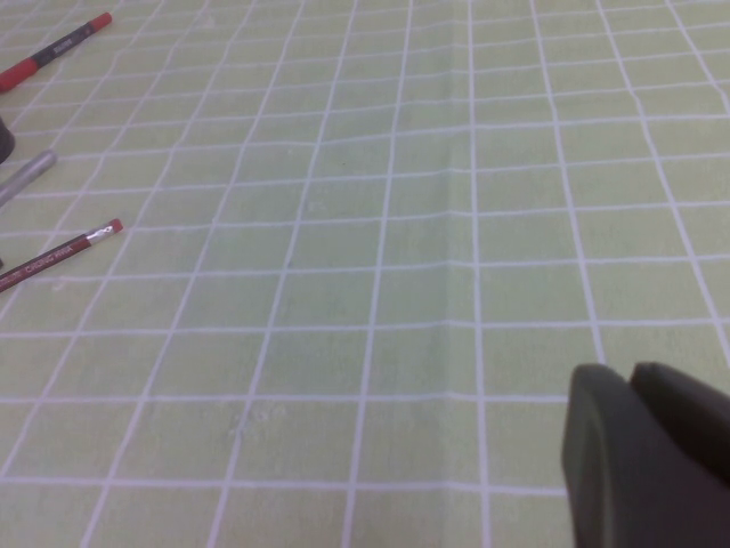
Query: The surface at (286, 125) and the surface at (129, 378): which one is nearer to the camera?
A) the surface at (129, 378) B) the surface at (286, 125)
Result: A
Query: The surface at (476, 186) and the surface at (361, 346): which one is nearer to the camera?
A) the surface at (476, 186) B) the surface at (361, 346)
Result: B
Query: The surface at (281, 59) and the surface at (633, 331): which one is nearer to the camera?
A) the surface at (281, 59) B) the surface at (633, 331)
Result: B
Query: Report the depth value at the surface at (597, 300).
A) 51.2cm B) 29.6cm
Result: B
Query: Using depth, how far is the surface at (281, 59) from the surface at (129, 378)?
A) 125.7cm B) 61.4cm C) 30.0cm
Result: C
